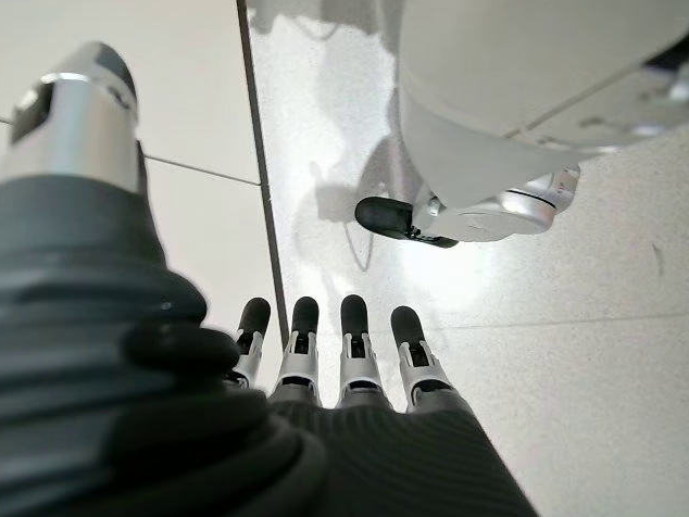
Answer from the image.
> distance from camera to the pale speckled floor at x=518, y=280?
0.608 metres
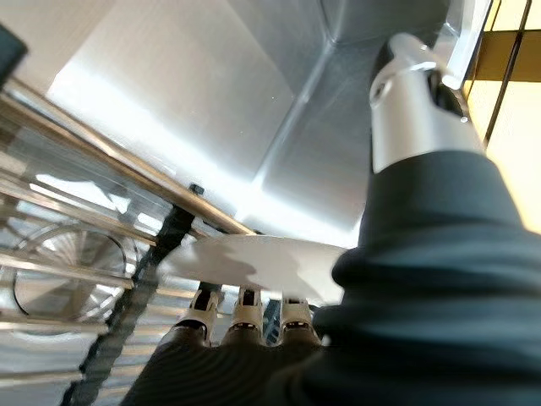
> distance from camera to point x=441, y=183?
0.060 metres
